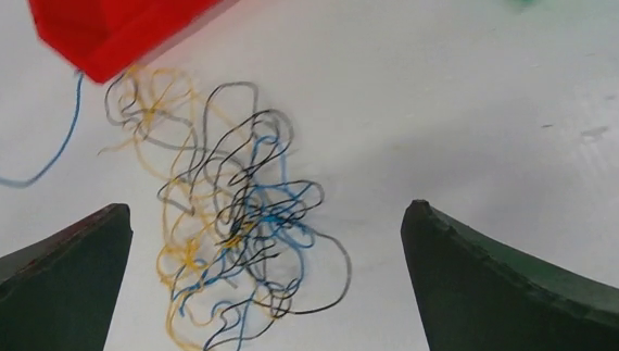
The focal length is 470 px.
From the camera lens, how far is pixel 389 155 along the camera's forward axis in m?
0.344

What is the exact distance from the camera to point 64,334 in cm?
9.9

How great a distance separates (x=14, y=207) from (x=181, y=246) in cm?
24.7

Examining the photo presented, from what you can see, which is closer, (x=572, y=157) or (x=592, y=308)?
(x=592, y=308)

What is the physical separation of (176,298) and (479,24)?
1.106 feet

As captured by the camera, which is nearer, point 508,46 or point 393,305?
point 508,46

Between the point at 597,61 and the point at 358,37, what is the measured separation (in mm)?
152

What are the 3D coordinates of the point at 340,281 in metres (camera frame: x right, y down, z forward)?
(0.021, 0.081, 0.365)

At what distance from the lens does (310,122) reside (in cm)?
36.6

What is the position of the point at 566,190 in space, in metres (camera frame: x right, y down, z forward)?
(0.158, 0.009, 0.304)

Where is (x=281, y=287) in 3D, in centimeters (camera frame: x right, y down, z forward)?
(-2.5, 9.0, 38.4)

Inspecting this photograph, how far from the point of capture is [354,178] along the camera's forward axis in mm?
355

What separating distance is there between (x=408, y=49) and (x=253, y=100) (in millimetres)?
130

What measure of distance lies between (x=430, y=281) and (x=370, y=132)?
8.98 inches

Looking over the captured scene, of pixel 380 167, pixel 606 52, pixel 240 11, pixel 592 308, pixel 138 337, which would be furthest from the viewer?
pixel 138 337

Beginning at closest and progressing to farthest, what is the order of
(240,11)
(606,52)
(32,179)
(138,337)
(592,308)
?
(592,308)
(606,52)
(240,11)
(138,337)
(32,179)

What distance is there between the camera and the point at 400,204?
343mm

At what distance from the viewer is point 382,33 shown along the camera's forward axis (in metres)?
0.341

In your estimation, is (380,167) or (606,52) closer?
(606,52)

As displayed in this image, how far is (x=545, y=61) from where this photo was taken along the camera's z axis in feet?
0.997

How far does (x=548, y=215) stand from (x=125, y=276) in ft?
1.209

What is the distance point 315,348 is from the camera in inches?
14.81

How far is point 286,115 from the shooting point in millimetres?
374
